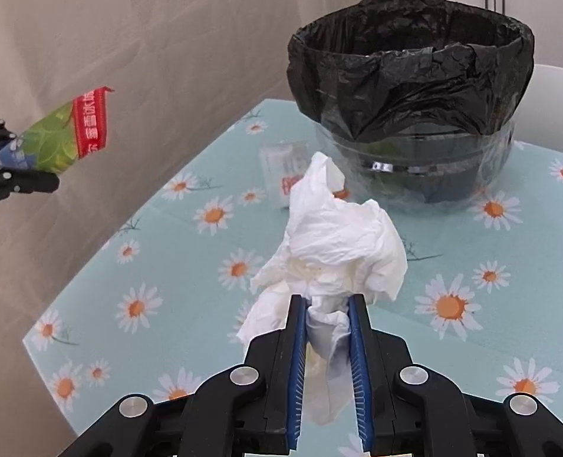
Which is at less depth: pixel (96, 75) or the black bag at (410, 61)?

the black bag at (410, 61)

Which is at less depth: the crumpled white tissue at (339, 238) or the daisy-print table at (528, 356)?

the crumpled white tissue

Which is at less depth: the wrapper at (68, 138) or pixel (91, 165)?

the wrapper at (68, 138)

Which is at less depth: pixel (108, 155) or pixel (160, 387)?

pixel (160, 387)

Which is at less depth: pixel (484, 100) or pixel (186, 106)?

pixel (484, 100)

I need to know if pixel (344, 300) is closer than 24 centimetres to the camera.

yes

